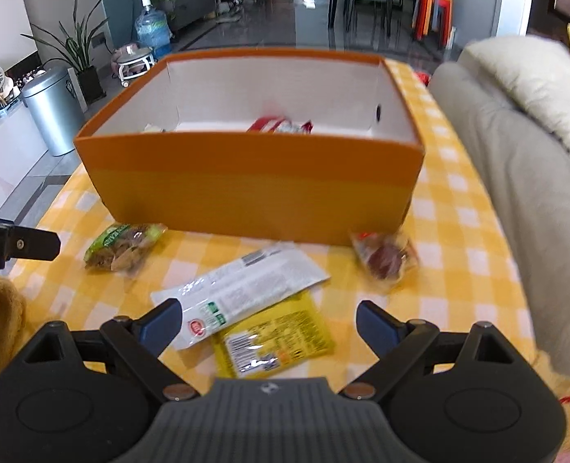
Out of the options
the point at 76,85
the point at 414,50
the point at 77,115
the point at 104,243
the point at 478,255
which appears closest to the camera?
the point at 104,243

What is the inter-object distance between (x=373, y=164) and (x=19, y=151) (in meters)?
1.623

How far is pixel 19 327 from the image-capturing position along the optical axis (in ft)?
0.701

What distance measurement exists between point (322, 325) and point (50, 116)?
58.07 inches

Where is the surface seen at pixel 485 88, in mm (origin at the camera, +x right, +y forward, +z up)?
(538, 623, 377)

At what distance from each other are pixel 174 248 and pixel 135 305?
69mm

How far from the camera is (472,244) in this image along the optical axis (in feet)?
0.924

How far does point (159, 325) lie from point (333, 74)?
36.6cm

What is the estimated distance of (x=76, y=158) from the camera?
44.84 inches

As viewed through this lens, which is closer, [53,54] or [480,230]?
[480,230]

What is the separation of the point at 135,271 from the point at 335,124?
32.5cm

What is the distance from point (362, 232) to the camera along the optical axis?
0.874 ft

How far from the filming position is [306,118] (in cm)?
41.5

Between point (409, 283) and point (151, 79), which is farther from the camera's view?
point (151, 79)

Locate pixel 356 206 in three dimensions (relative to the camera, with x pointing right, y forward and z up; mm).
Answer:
(58, 245, 20)

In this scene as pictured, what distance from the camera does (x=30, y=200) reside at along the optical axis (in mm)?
970

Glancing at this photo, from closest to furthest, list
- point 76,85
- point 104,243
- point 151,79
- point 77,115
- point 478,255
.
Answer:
point 104,243 → point 478,255 → point 151,79 → point 77,115 → point 76,85

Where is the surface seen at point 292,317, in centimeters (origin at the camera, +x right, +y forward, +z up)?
(0.6, 23.0, -6.6)

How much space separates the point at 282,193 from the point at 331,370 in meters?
0.143

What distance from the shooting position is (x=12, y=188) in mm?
1025

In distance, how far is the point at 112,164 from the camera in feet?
0.787

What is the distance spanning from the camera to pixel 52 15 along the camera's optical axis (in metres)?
1.119

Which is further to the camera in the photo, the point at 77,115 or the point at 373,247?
the point at 77,115
